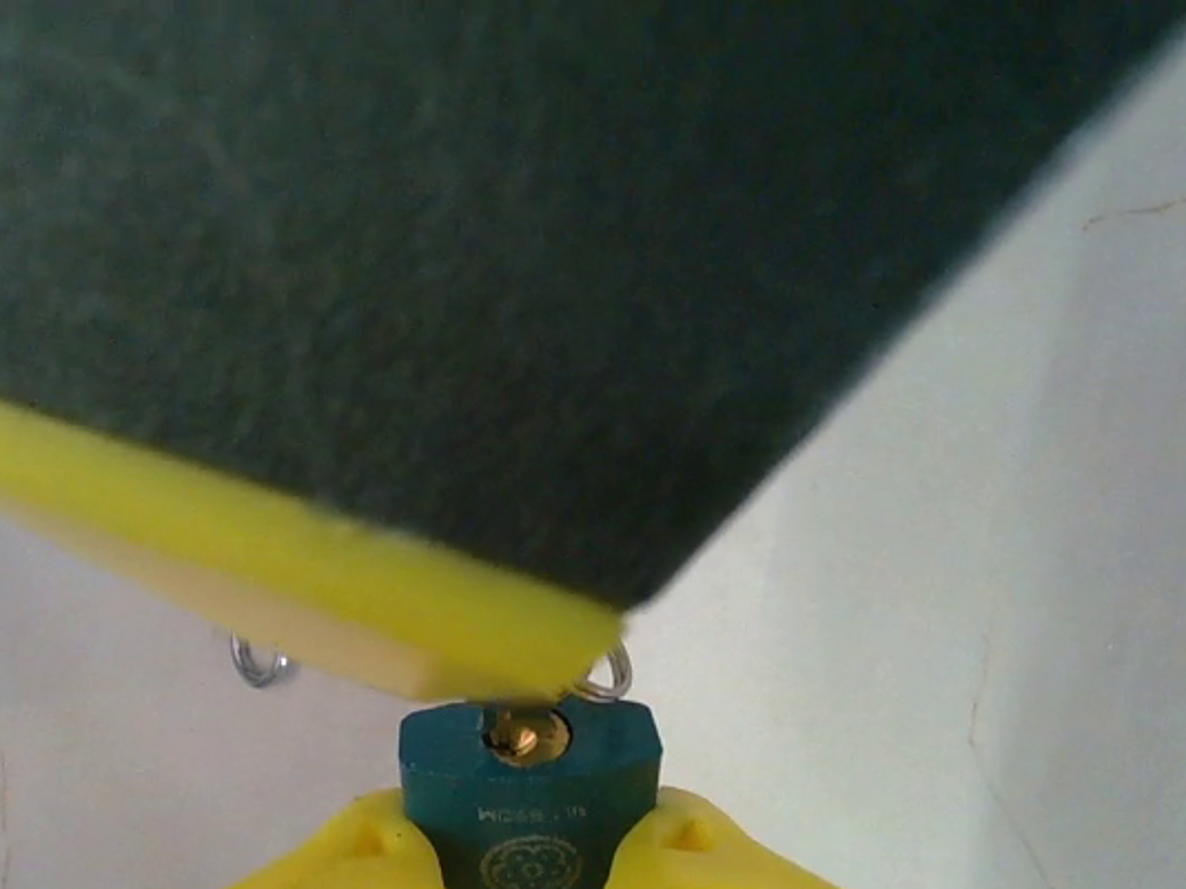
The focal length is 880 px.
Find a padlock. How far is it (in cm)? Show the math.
Position in the image: (524, 799)
Edges: (419, 827), (643, 814)
Span in pixels = √((643 − 419)² + (827 − 814)²) = 224 px
Real span ≈ 2.1 cm
Distance = focal length × real span / span in pixels = 880 × 2.1 / 224 = 8.2 cm
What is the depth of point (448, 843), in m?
0.08
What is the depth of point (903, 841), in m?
0.17
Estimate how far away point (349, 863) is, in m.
0.08
